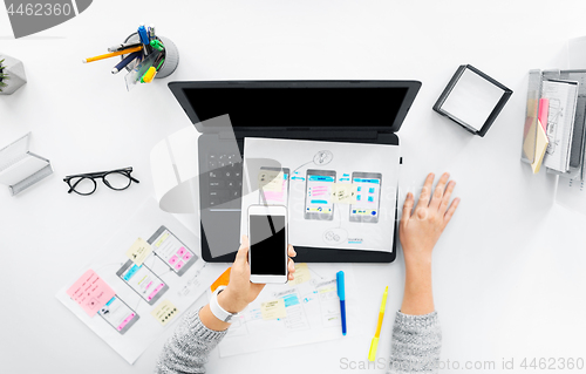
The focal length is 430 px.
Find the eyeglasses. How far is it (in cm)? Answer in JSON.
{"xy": [107, 178], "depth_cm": 84.4}
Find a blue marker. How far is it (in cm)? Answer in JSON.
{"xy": [341, 298], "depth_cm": 85.0}
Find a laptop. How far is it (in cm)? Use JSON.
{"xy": [291, 123], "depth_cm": 77.3}
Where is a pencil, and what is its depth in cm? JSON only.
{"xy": [113, 54], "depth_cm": 72.2}
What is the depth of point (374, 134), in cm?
79.4
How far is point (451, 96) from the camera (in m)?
0.808
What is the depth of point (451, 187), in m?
0.828
